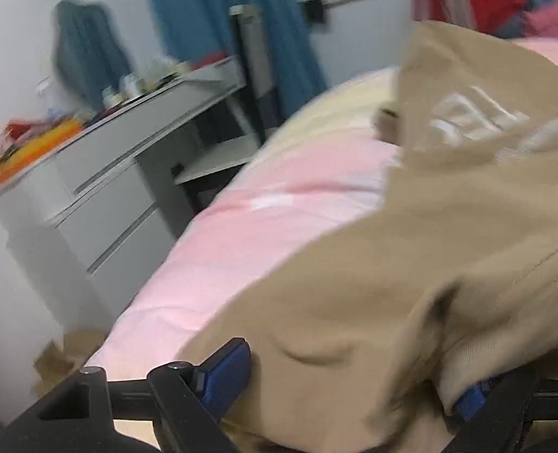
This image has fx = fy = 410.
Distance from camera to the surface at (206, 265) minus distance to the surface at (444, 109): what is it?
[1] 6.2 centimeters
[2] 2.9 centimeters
1
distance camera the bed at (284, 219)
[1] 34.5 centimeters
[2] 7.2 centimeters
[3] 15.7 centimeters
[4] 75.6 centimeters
1
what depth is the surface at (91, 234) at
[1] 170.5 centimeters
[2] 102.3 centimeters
2
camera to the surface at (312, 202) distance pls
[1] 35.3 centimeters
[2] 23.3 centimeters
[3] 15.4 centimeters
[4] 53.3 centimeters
1
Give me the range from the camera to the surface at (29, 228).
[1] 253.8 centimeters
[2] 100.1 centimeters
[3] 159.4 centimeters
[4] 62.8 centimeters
2
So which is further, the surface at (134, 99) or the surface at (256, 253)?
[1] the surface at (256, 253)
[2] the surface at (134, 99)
2
